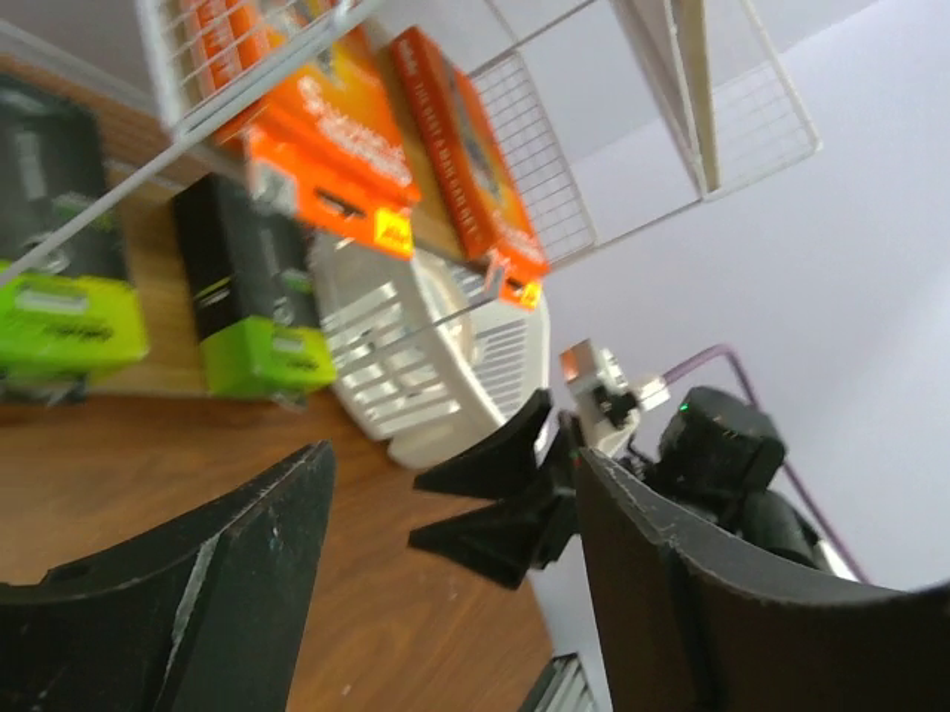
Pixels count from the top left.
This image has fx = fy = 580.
> Left or right of the gripper: the orange cards seen at <334, 125>?
Left.
> Going 10 inches along the direction the fingers point: short of the orange cards seen at <334, 125> still? True or false?
False.
